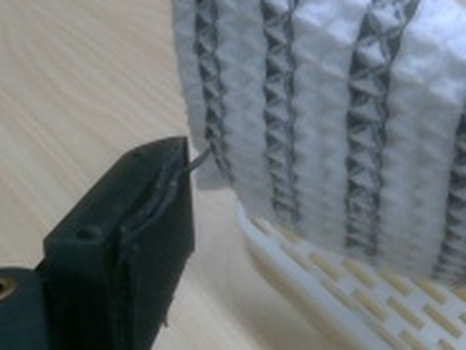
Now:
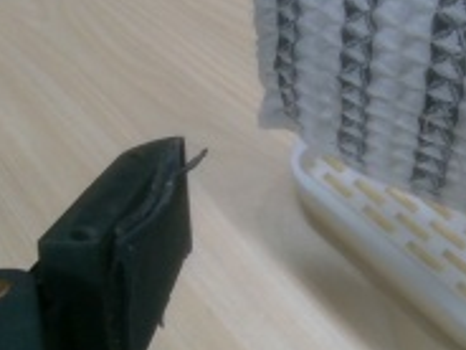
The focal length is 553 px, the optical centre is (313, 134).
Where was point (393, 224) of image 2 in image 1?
[339, 271]
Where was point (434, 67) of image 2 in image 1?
[353, 156]
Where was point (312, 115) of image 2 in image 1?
[245, 184]
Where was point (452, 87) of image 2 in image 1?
[371, 174]
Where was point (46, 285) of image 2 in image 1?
on the gripper
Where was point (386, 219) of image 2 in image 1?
[332, 266]
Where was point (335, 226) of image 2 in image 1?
[282, 275]
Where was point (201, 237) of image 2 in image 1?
hidden
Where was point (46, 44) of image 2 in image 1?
out of view
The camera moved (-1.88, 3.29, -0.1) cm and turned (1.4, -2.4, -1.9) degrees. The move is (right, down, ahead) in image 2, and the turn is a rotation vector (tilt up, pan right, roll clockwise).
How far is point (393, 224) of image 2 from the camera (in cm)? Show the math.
In image 1: (339, 271)
Lens distortion: small
With the camera's turn undone = (339, 271) rotated by (-1.4, 2.4, 1.9) degrees = (358, 287)
Parallax in y = 287 - 224 = 63 px
Pixels from centre = 287 - 134 = 153 px
Depth = (focal length · move down - pixels from centre · move ahead) / parallax = (553 · 3.29 - 153 · (-0.1)) / 63 = (1819.37 - (-15.3)) / 63 = 1834.67 / 63 = 29.1 cm
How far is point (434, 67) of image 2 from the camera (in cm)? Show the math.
In image 1: (353, 156)
Lens distortion: small
With the camera's turn undone = (353, 156) rotated by (-1.4, 2.4, 1.9) degrees = (375, 171)
Parallax in y = 171 - 67 = 104 px
Pixels from centre = 171 - 134 = 37 px
Depth = (focal length · move down - pixels from centre · move ahead) / parallax = (553 · 3.29 - 37 · (-0.1)) / 104 = (1819.37 - (-3.7)) / 104 = 1823.07 / 104 = 17.5 cm
